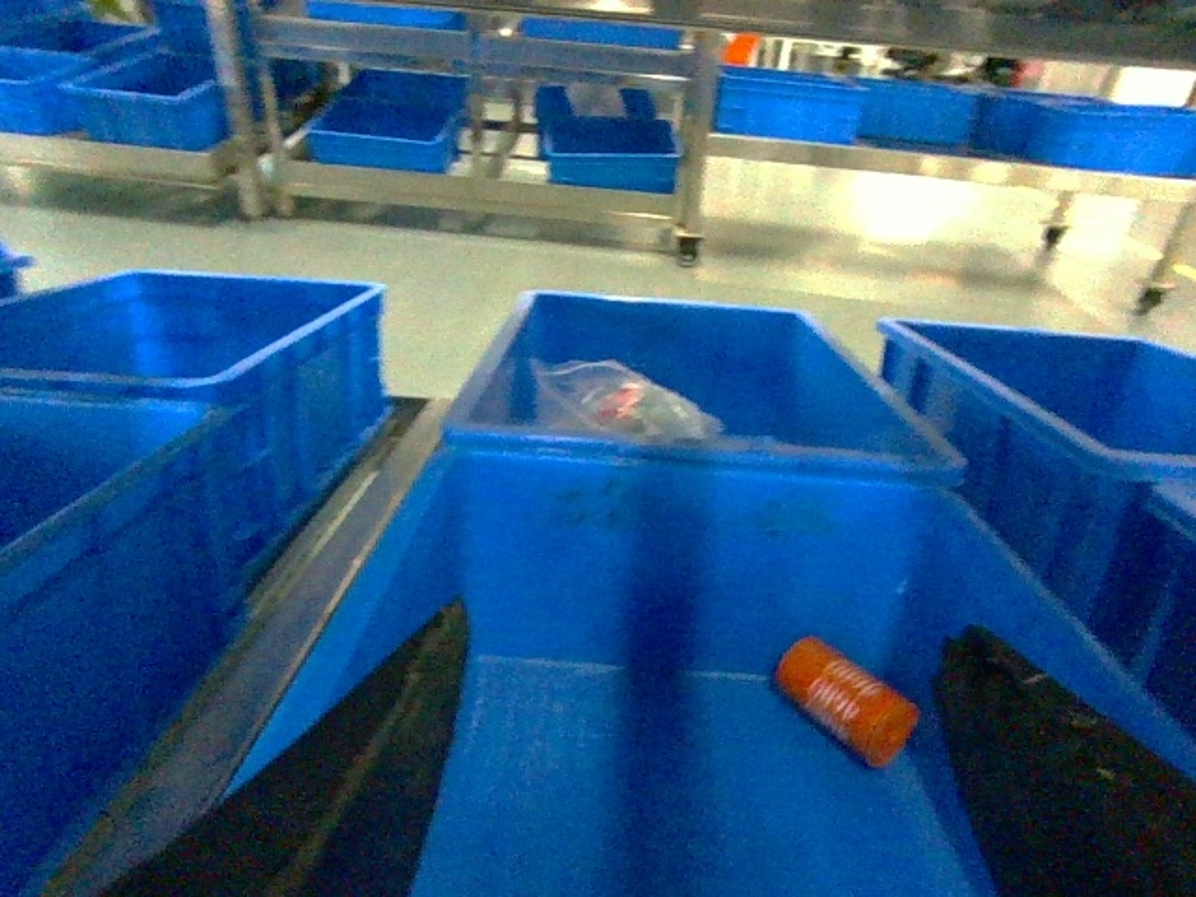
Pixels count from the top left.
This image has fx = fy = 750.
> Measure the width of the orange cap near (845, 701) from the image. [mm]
43
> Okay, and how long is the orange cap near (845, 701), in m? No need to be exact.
0.09
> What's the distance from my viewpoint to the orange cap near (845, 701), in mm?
461
